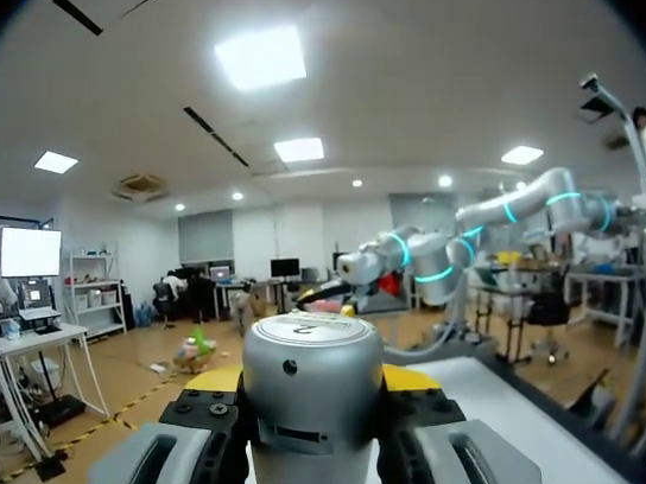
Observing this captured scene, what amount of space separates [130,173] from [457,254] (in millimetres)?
4075

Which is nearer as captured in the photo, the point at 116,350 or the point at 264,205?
the point at 116,350

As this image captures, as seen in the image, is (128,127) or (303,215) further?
(303,215)

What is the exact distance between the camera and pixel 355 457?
66 mm

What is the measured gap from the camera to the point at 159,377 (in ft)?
6.279

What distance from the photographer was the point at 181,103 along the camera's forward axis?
6.023 ft

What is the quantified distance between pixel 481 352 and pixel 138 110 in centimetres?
300.3

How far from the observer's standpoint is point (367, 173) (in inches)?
165.27

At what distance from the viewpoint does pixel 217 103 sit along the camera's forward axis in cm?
200.6

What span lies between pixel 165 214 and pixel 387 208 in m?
4.838

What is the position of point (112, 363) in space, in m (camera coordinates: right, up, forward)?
(-2.593, -1.443, 1.992)

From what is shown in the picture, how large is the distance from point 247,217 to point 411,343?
3957mm

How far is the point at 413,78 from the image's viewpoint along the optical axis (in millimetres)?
1852

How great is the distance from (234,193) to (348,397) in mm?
4846

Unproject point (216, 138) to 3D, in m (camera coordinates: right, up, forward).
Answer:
(-1.243, 1.251, 2.617)

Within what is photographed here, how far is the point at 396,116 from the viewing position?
2.551m

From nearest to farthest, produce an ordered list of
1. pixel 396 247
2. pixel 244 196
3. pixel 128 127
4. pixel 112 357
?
pixel 396 247 → pixel 128 127 → pixel 112 357 → pixel 244 196

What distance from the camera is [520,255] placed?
3582 millimetres

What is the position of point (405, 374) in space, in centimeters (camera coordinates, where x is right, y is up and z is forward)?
(3.3, -5.2, 8.6)

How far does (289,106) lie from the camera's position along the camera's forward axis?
2.263 m

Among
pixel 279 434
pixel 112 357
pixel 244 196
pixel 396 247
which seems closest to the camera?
pixel 279 434

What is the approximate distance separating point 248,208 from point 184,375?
146.26 inches

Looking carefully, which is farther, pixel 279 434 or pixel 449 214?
pixel 449 214
